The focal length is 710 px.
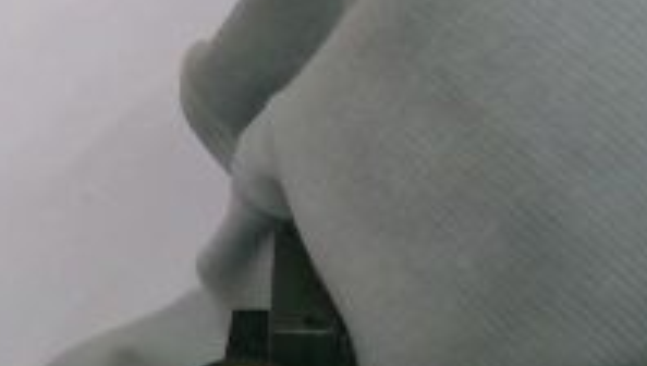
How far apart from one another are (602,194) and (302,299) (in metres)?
0.04

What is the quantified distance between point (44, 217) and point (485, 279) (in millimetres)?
222

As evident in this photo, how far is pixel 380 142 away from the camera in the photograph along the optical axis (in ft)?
0.26

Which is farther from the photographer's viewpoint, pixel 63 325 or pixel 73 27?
pixel 73 27

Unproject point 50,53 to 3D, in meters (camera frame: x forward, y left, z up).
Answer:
(0.290, 0.112, 0.053)

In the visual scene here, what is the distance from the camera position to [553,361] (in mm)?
70

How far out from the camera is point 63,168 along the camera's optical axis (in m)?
0.27

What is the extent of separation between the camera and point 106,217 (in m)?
0.26

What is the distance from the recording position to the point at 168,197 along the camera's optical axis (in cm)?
26.2

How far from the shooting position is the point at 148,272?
249 millimetres

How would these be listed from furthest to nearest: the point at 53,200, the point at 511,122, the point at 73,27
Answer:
1. the point at 73,27
2. the point at 53,200
3. the point at 511,122

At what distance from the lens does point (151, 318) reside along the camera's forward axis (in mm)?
242

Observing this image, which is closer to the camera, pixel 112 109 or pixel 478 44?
pixel 478 44

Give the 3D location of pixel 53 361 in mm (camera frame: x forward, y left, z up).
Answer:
(235, 92, -61)

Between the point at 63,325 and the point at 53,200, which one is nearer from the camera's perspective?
the point at 63,325

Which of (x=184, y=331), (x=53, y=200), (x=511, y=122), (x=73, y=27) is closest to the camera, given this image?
(x=511, y=122)

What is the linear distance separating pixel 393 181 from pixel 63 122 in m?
0.23

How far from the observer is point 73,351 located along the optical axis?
236 millimetres

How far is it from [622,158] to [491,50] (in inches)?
0.63

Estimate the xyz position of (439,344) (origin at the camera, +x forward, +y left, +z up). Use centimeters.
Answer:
(7.3, -1.2, -1.7)

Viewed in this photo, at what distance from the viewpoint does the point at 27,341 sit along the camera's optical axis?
0.780ft

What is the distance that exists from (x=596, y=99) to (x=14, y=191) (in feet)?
0.79
